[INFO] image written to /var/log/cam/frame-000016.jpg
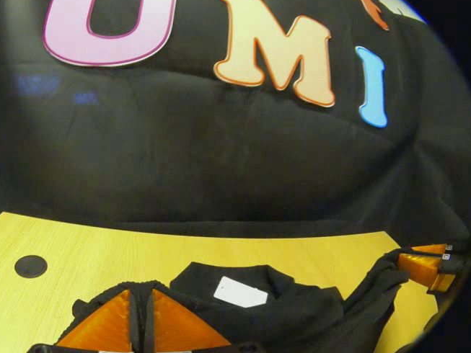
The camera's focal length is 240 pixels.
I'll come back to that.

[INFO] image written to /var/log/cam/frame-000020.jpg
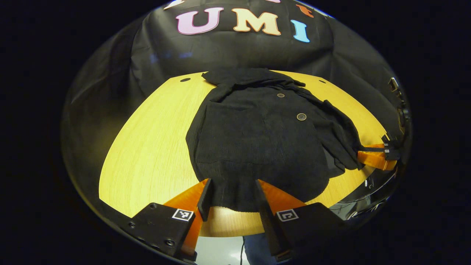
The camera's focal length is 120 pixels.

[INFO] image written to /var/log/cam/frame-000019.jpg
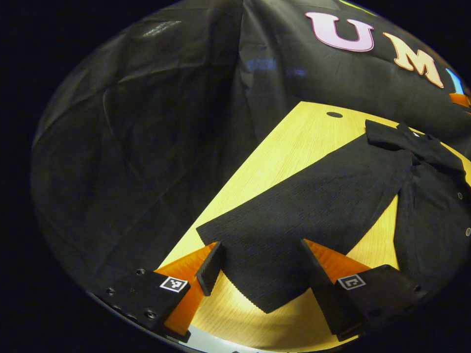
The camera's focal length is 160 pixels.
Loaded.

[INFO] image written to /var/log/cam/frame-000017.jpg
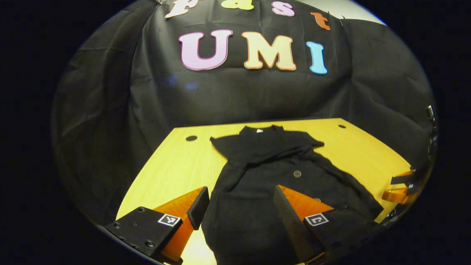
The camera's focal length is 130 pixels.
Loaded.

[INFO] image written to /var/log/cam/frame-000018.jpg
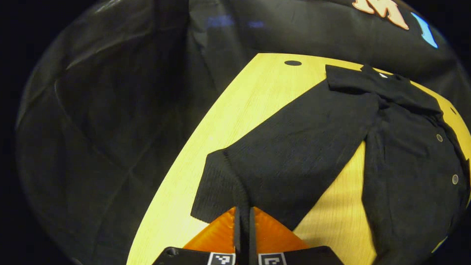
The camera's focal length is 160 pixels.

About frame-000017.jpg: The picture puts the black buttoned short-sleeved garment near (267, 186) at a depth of 26.0 cm.
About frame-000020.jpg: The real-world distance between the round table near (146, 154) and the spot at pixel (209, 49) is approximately 74.0 cm.
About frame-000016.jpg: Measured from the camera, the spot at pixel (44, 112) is 31.1 cm away.
